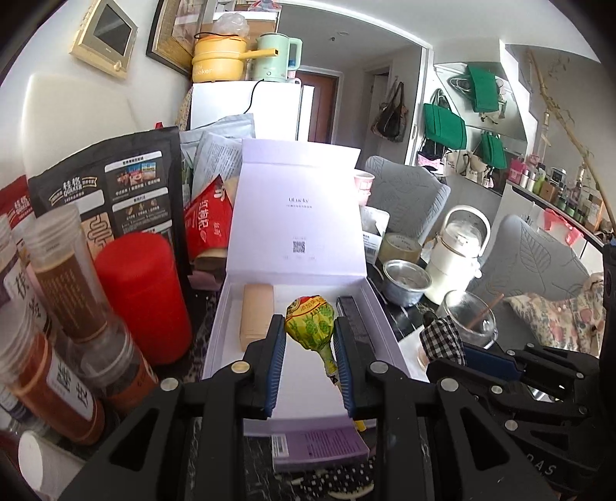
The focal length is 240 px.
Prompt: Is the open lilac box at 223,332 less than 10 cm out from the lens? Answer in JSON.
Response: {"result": false}

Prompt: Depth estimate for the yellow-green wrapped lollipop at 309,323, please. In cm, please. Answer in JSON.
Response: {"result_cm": 11.0}

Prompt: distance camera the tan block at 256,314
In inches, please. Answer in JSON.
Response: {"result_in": 12.0}

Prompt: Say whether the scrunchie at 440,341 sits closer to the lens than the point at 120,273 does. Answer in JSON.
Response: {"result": true}

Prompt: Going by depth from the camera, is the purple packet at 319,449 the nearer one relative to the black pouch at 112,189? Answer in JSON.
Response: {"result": true}

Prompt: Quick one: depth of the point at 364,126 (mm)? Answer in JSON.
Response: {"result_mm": 2654}

